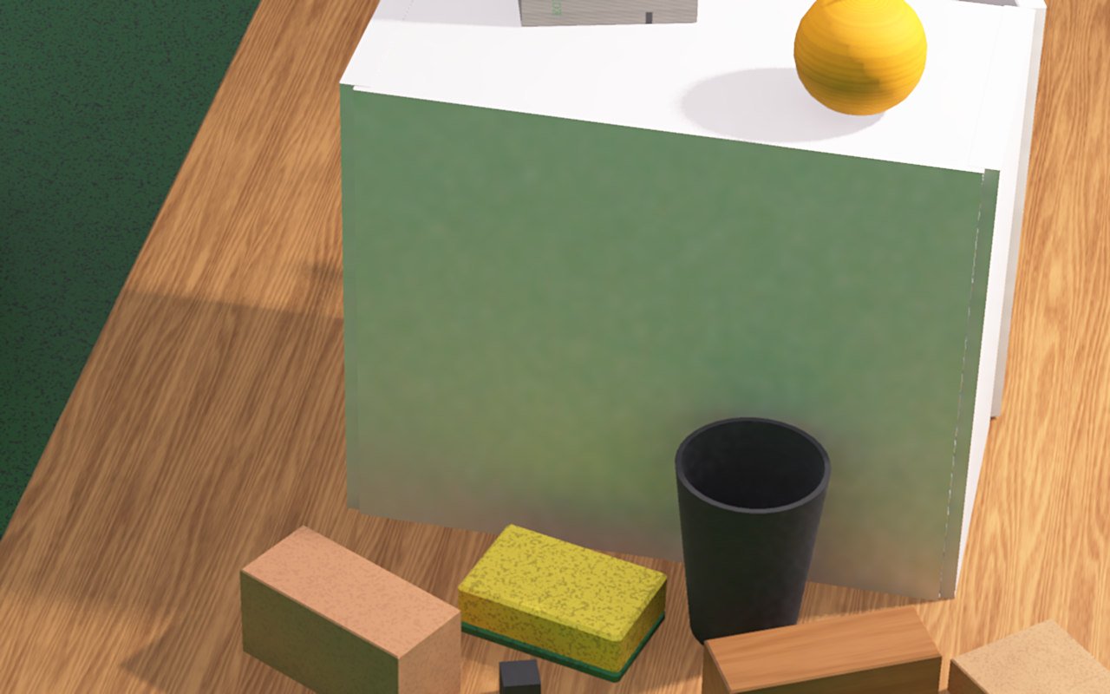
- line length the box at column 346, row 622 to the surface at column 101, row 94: 7 feet
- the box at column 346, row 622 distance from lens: 6 feet
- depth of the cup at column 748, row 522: 6 feet
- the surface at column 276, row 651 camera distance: 6 feet
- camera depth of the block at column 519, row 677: 6 feet
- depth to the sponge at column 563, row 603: 6 feet
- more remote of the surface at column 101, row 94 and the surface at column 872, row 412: The surface at column 101, row 94
